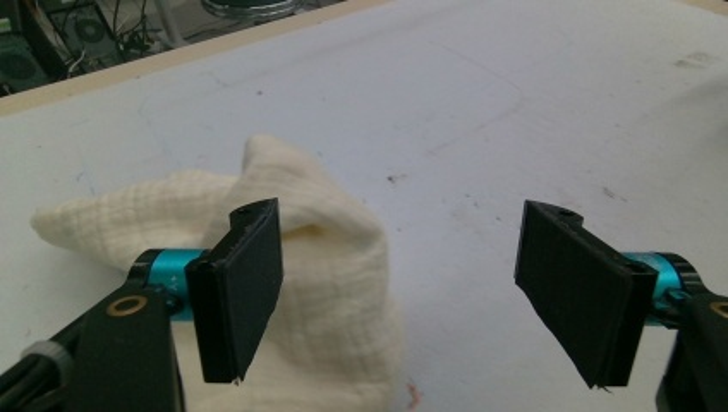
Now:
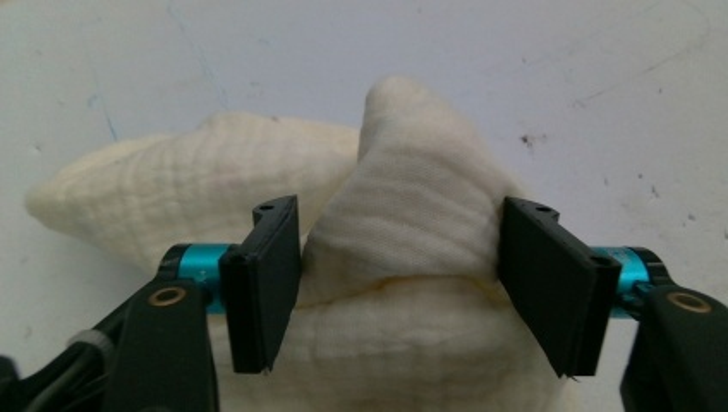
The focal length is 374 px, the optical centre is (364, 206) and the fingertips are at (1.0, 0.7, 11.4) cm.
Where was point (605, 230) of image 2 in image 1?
[440, 232]
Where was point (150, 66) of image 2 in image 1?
[124, 150]
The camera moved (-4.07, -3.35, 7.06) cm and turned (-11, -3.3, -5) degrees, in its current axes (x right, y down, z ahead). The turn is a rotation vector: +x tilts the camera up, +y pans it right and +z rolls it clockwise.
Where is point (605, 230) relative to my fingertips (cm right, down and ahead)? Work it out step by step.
Same point in image 1: (440, 232)
Lens distortion: small
Without the rotation = (440, 232) rotated by (11, 3.3, 5) degrees = (464, 167)
Disparity in x = 464 - 605 = -141 px
Pixels from centre = 464 - 364 = 100 px
Depth = (focal length · move right - pixels from centre · move ahead) / disparity = (374 · (-4.07) - 100 · 7.06) / (-141) = (-1522.18 - 706) / (-141) = -2228.18 / (-141) = 15.8 cm
Right of the camera = (x - centre x) · depth / focal length = (605 - 364) · 15.8 / 374 = 10.2 cm
Down from the camera = (y - centre y) · depth / focal length = (230 - 206) · 15.8 / 374 = 1.0 cm
From the fingertips = (right, down, depth) - fingertips = (10.2, 1.0, 15.8) - (1.0, 0.7, 11.4) = (9.2, 0.3, 4.4) cm
Would closing now pinch that exact spot? no
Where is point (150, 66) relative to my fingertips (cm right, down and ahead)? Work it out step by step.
Same point in image 1: (124, 150)
Lens distortion: small, but the shift is too small to rely on once the turn is undone
Depth ≈ 20.6 cm
Right of the camera = (x - centre x) · depth / focal length = (150 - 364) · 20.6 / 374 = -11.8 cm
Down from the camera = (y - centre y) · depth / focal length = (66 - 206) · 20.6 / 374 = -7.7 cm
From the fingertips = (right, down, depth) - fingertips = (-11.8, -7.7, 20.6) - (1.0, 0.7, 11.4) = (-12.8, -8.4, 9.2) cm
Would closing now pinch that exact spot? no
